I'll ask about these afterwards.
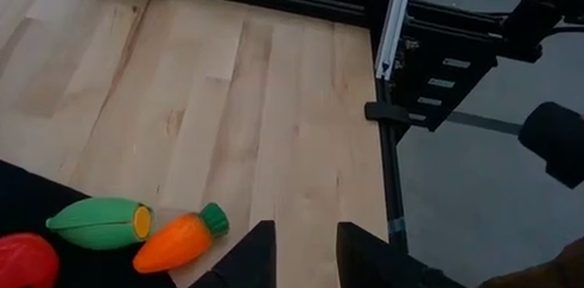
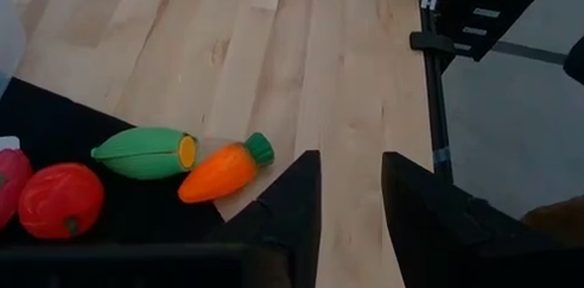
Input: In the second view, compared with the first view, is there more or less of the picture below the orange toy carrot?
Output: more
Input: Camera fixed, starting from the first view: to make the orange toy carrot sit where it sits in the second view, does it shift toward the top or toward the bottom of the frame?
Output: toward the top
